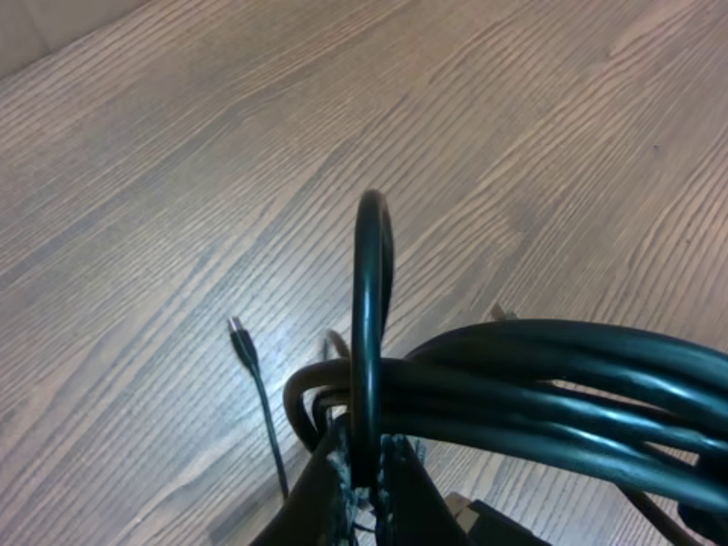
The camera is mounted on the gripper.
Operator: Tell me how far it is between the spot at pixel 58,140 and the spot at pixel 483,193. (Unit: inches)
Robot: 15.6 inches.
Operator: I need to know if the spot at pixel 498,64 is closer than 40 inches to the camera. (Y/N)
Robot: Y.
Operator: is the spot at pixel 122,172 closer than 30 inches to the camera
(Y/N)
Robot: Y.
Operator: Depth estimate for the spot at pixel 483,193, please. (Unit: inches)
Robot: 19.3 inches.
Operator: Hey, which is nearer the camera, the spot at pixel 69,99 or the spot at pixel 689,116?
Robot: The spot at pixel 69,99.
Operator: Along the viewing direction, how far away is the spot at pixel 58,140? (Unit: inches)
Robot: 17.4 inches.
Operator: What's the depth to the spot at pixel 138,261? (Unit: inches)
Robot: 16.3 inches.
